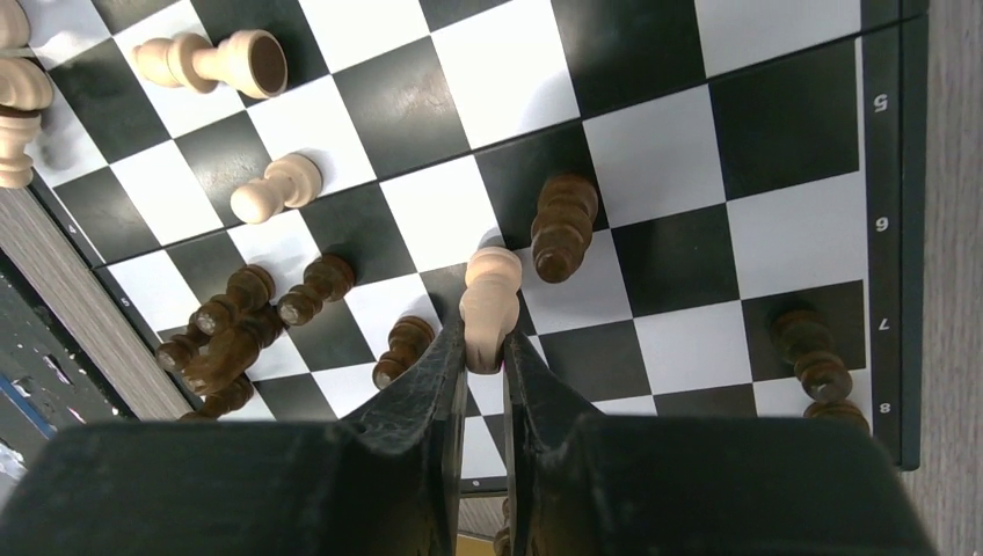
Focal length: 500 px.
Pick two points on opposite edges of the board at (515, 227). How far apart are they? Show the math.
Physical size ≈ 28.4 cm
Endpoints: (59, 221), (921, 234)
Size in pixels = √((921 - 59)² + (234 - 221)²) = 862 px
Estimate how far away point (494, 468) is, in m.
0.205
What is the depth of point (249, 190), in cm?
13.5
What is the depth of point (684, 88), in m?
0.124
